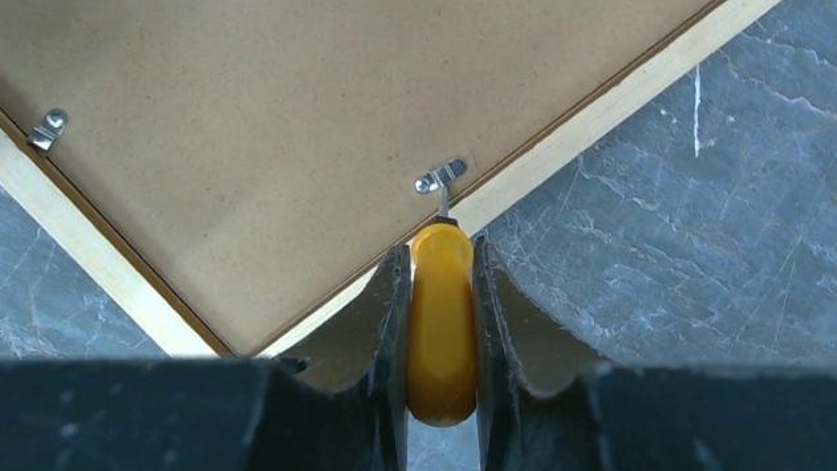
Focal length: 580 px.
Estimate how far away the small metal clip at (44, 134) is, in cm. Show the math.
True size ≈ 1.7 cm
Edge pixels: (33, 147), (64, 112)
Size in pixels = √((64 − 33)² + (147 − 112)²) = 47 px
Depth = focal length × true size ÷ size in pixels = 580 × 1.7 ÷ 47 = 21.0 cm
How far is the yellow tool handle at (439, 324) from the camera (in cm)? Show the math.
True size ≈ 1.0 cm
Edge pixels: (409, 324), (474, 324)
Size in pixels = 474 − 409 = 65 px
Depth = focal length × true size ÷ size in pixels = 580 × 1.0 ÷ 65 = 8.9 cm
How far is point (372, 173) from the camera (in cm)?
24.1
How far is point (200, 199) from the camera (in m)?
0.231
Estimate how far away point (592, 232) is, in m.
0.269
